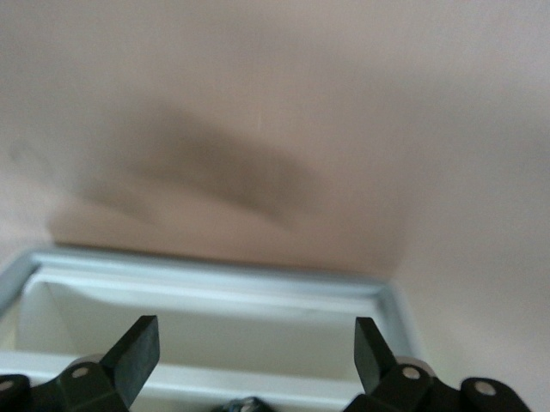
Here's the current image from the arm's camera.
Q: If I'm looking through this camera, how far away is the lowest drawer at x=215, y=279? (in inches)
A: Close to 9.8in.
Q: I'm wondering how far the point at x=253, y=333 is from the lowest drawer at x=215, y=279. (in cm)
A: roughly 5.9cm
